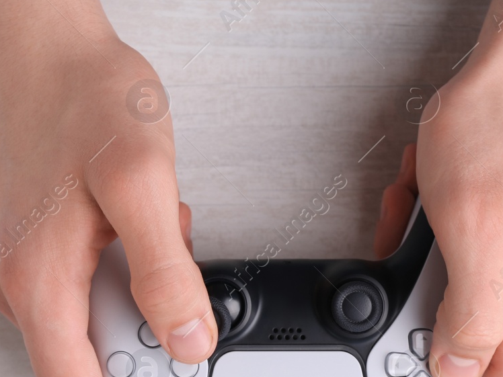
Query: Tell me the distance from the viewpoint to the game controller at (286, 349). Report lengths in mm. Digits only.
Result: 355
Query: Tell me the distance from the viewpoint to the point at (255, 359). Report lengths in mm. Digits only.
Result: 354
Query: Tell me the distance from the viewpoint to the point at (389, 140). Report lengths in mm. Digits only.
Result: 417
Query: Tell me the distance from the viewpoint to the point at (421, 62). Report lengths in mm. Digits only.
Result: 421
Query: Tell me the distance from the viewpoint to the point at (465, 299). Report lengths in mm. Digits only.
Result: 332
